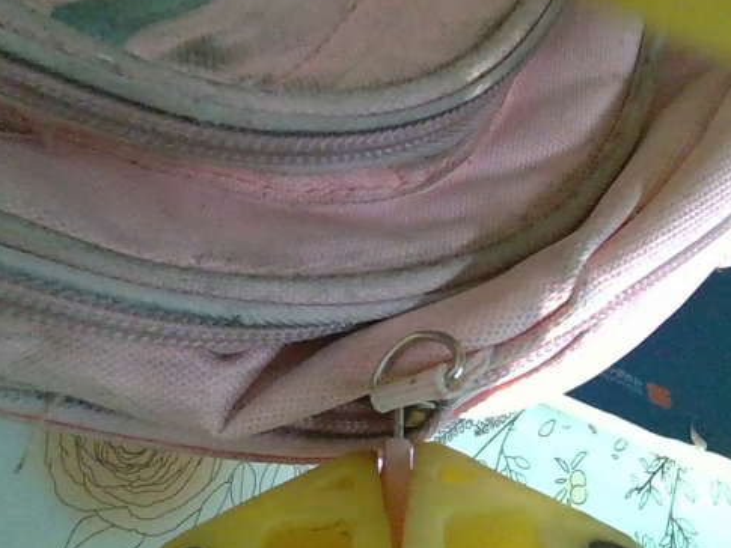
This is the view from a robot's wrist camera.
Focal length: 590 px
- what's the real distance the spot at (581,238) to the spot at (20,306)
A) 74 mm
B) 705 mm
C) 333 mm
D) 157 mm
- A
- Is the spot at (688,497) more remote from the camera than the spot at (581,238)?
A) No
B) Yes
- B
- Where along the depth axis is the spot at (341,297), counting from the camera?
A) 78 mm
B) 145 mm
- A
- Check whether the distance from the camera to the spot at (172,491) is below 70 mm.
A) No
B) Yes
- A
